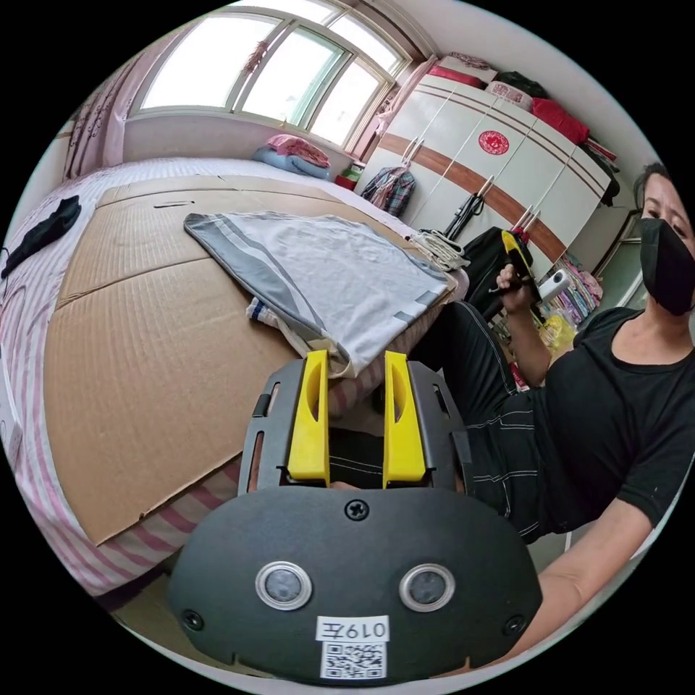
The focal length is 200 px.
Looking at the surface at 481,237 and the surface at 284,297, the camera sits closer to the surface at 284,297.
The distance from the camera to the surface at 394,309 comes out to 37.4 cm.
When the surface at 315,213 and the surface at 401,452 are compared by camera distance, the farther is the surface at 315,213.
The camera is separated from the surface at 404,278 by 51.6 cm.
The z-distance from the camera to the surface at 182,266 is 20.0 cm.
